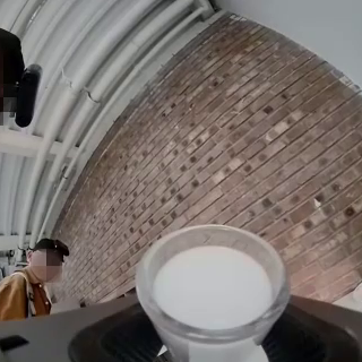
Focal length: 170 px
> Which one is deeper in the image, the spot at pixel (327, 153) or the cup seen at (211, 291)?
spot at pixel (327, 153)
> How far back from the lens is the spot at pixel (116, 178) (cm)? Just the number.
131.5
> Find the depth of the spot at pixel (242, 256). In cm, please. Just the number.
6.4
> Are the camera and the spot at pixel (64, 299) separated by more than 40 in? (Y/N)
Y
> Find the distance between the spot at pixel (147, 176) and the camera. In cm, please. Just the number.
110.4
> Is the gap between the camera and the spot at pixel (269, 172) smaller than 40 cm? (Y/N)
N
